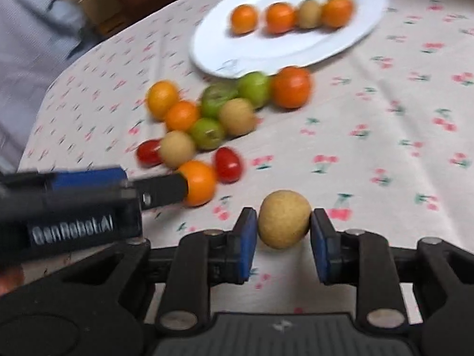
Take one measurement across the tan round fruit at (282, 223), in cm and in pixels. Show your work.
Actual size ~ 2.6 cm
Edge pixels: (278, 250), (289, 190)
Size in pixels = sqrt((289 - 278)**2 + (250 - 190)**2) = 61 px
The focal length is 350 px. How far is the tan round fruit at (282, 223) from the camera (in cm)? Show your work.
Depth = focal length * actual size / size in pixels = 350 * 2.6 / 61 = 14.9 cm
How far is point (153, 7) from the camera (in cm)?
52.6
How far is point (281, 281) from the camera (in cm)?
17.5
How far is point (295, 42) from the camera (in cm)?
31.1
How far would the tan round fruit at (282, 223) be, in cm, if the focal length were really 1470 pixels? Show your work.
Depth = focal length * actual size / size in pixels = 1470 * 2.6 / 61 = 62.7 cm
